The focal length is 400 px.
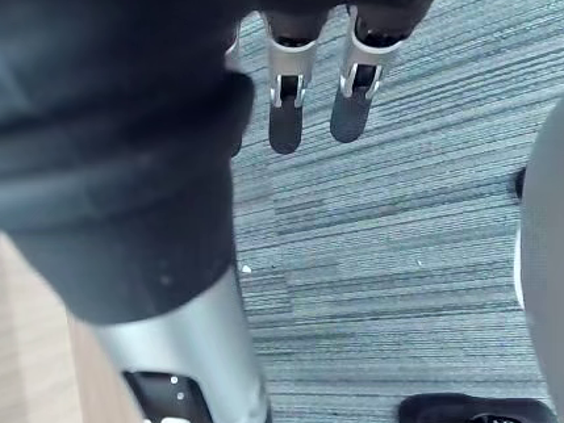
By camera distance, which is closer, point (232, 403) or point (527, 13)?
point (232, 403)

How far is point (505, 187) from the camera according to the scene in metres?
0.539

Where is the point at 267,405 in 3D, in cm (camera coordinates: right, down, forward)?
(-0.3, 3.8, 7.5)

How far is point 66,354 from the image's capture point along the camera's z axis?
28.26 inches

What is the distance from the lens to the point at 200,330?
2.37 inches

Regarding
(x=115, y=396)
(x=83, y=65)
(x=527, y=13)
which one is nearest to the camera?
(x=83, y=65)

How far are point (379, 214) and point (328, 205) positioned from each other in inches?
3.01

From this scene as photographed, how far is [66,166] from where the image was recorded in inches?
1.83

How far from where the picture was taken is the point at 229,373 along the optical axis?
0.065 m

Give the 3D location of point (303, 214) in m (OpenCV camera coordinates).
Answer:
(0.032, 0.006, 0.636)

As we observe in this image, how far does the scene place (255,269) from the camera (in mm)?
666

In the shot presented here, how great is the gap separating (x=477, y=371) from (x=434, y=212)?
22.0cm

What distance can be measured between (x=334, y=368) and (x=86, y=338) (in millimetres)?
468

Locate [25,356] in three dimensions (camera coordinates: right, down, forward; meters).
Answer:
(-0.453, 0.256, 0.645)

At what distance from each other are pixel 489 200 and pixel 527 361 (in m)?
0.212

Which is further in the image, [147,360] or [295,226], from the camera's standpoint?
[295,226]

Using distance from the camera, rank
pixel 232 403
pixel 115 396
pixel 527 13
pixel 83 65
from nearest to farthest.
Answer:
pixel 83 65 → pixel 232 403 → pixel 527 13 → pixel 115 396

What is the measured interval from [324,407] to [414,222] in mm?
321

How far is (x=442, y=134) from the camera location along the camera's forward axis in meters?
0.566

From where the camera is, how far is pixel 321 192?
625 mm

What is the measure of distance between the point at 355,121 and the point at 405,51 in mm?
449

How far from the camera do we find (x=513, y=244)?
0.535 metres
